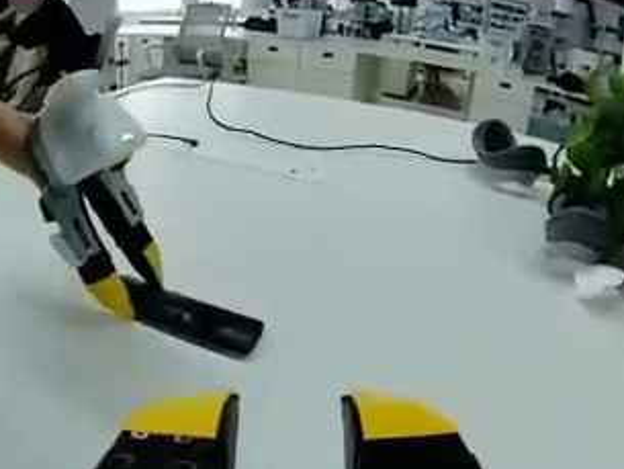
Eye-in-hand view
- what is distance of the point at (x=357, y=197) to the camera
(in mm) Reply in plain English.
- 615 mm.
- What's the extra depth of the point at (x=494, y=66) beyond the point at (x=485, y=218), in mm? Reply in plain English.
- Depth difference is 1945 mm.
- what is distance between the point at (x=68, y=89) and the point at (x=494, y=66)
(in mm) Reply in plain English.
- Roughly 2859 mm in a straight line.
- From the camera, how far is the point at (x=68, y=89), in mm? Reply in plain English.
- Depth: 251 mm.
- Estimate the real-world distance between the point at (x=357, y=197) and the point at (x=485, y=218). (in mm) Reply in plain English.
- I'd say 193 mm.
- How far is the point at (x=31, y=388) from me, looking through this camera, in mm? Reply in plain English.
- Maybe 266 mm.
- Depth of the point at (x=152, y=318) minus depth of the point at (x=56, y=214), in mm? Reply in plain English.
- The point at (x=152, y=318) sits 57 mm further back.
